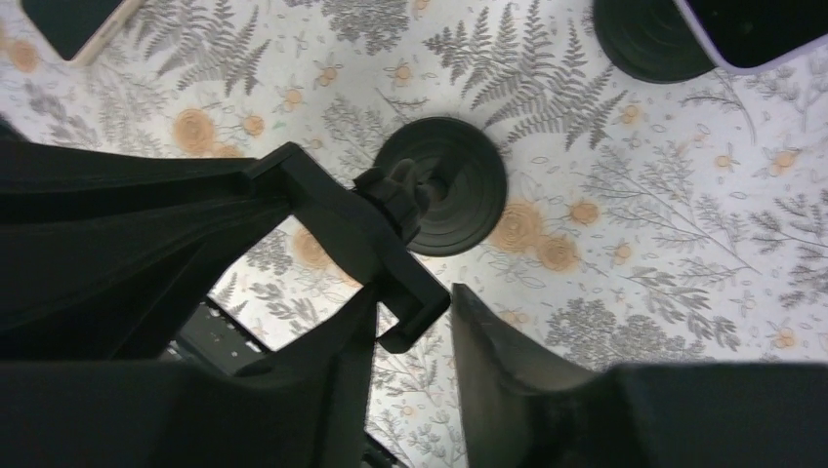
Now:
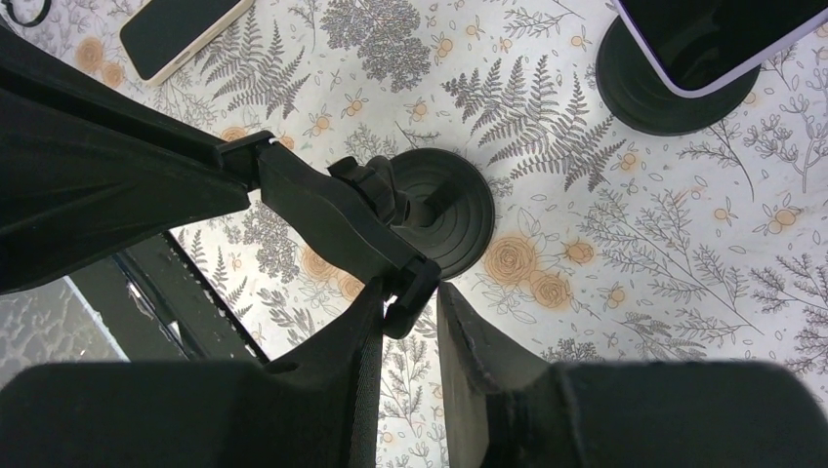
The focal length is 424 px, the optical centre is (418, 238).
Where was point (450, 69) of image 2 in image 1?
[432, 23]
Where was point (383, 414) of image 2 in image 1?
[400, 391]
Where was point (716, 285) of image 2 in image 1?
[717, 232]
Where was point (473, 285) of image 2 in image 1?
[478, 256]
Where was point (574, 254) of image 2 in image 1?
[579, 216]
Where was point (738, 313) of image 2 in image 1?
[738, 256]
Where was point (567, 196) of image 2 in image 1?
[569, 156]
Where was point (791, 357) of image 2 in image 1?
[785, 292]
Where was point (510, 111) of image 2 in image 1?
[502, 68]
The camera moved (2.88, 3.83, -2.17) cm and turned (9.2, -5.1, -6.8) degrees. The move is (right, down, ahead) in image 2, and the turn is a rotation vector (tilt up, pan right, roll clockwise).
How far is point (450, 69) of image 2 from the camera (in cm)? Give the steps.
Same point in image 1: (432, 23)
Lens distortion: small
Without the rotation = (432, 23) rotated by (-9.2, 5.1, 6.8) degrees = (488, 106)
Disparity in x = 488 - 450 = 38 px
Pixels from centre = 488 - 418 = 70 px
Depth = (focal length × move right - pixels from centre × move ahead) / disparity = (424 × 2.88 - 70 × (-2.17)) / 38 = (1221.12 - (-151.9)) / 38 = 1373.02 / 38 = 36.1 cm
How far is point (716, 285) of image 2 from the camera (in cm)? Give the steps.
Same point in image 1: (717, 232)
Lens distortion: small
Without the rotation = (717, 232) rotated by (-9.2, 5.1, 6.8) degrees = (778, 344)
Disparity in x = 778 - 716 = 62 px
Pixels from centre = 778 - 418 = 360 px
Depth = (focal length × move right - pixels from centre × move ahead) / disparity = (424 × 2.88 - 360 × (-2.17)) / 62 = (1221.12 - (-781.2)) / 62 = 2002.32 / 62 = 32.3 cm
